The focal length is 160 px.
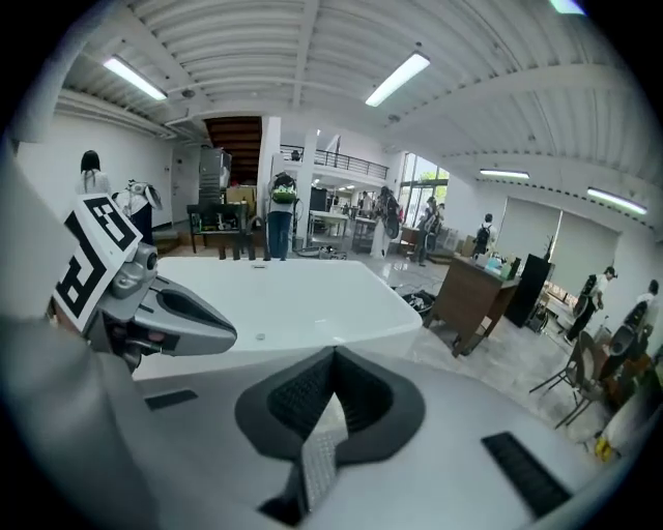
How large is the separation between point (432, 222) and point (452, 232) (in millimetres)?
2145

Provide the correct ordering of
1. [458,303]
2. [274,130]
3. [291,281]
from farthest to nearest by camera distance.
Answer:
[274,130] → [458,303] → [291,281]

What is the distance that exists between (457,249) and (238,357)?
6.162 metres

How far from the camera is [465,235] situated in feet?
13.536

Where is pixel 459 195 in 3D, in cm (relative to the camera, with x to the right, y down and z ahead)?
(425.7, -259.0, 415.2)

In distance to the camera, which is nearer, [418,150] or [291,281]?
[291,281]

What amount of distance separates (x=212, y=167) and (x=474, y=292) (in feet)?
14.473

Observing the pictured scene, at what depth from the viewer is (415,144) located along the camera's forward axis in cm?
286.1

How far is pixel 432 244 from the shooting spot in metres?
3.477

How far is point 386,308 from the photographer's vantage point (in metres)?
0.740

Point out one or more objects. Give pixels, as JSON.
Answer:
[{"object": "railed mezzanine", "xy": [344, 158]}]

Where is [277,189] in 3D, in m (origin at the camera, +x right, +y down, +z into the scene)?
(-0.768, -1.094, 1.891)

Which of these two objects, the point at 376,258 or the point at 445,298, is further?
the point at 376,258

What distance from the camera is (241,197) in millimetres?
2584

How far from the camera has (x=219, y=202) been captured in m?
2.640

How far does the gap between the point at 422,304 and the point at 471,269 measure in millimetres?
718

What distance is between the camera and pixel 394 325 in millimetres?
626

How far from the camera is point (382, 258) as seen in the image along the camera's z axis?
3460mm
